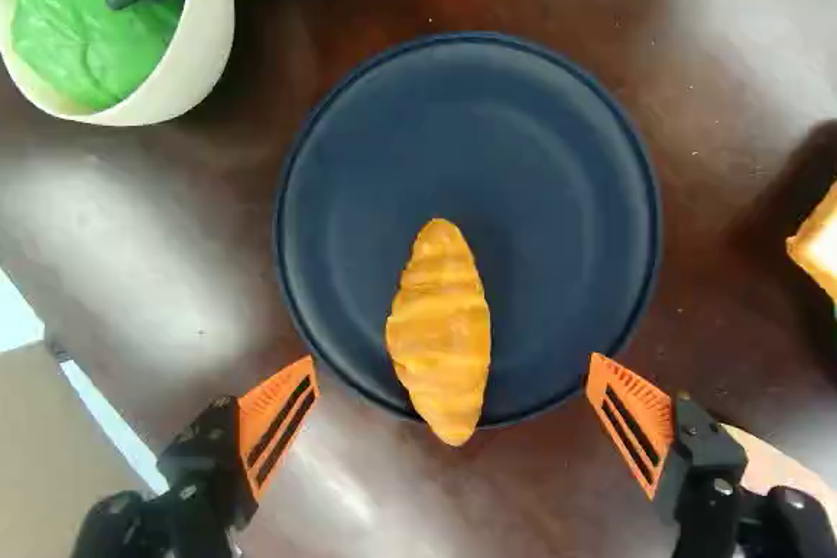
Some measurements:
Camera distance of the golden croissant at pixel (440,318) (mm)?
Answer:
about 202 mm
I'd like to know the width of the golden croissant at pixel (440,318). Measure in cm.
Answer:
about 6.3 cm
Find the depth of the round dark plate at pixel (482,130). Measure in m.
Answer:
about 0.229 m
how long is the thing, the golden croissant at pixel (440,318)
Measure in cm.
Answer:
about 13.7 cm
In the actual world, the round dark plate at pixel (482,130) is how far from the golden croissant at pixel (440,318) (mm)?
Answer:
about 129 mm
